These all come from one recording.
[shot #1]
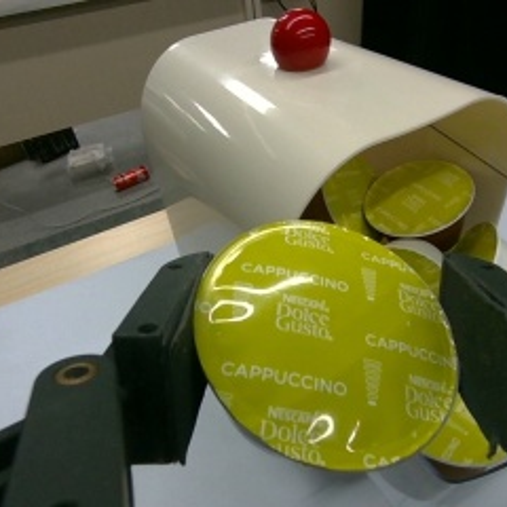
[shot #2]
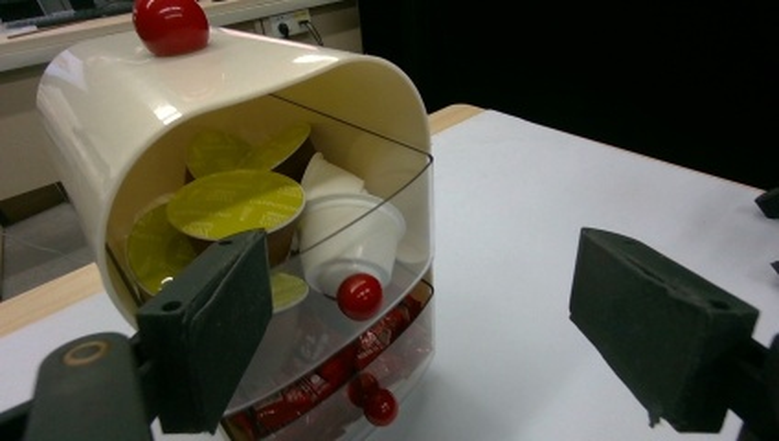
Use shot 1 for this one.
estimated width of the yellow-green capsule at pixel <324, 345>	0.052 meters
